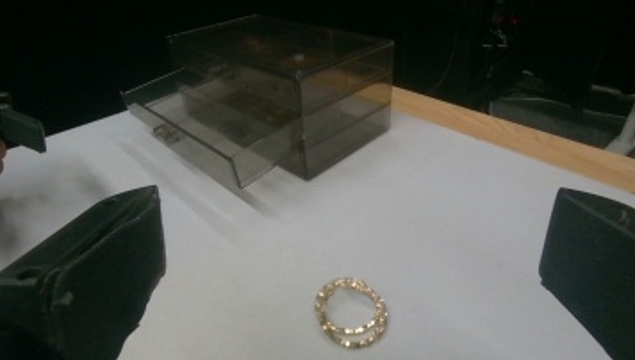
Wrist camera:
Does the spot at pixel [548, 310] fall at a range of less than 40cm from the camera? Return JSON. -> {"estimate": true}
depth of the spot at pixel [252, 327]
In centimeters, please. Return JSON. -> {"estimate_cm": 25.2}
Which object lies further away from the lens, the spot at pixel [332, 173] or the spot at pixel [459, 275]? Return JSON. -> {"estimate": "spot at pixel [332, 173]"}
From the camera's point of view, is the spot at pixel [168, 312] or the spot at pixel [412, 114] farther away? Return JSON. -> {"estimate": "spot at pixel [412, 114]"}
Less than 73cm from the camera: is that where the spot at pixel [544, 225] is? Return JSON. -> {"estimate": true}
Report the point-to-point distance between the spot at pixel [548, 310] and the spot at pixel [544, 225]. In centimeters, please. Return JSON. -> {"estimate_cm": 8.6}
